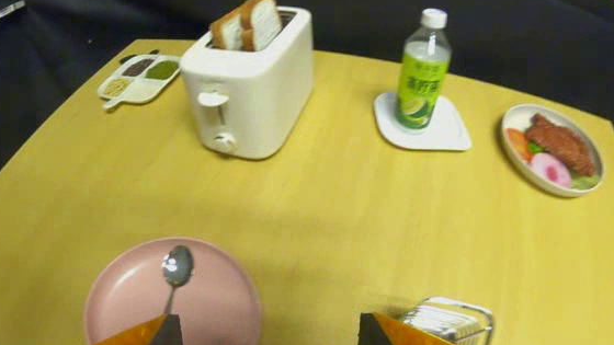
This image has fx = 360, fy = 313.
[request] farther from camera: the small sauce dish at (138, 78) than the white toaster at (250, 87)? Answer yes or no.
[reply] yes
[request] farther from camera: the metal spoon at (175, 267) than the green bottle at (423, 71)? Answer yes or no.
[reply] no
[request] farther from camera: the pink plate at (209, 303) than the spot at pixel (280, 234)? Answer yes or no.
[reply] no
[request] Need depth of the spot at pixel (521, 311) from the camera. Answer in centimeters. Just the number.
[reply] 32.2
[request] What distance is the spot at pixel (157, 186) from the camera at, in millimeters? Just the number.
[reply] 463
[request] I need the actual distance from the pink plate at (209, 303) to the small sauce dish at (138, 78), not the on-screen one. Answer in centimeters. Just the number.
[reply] 55.9
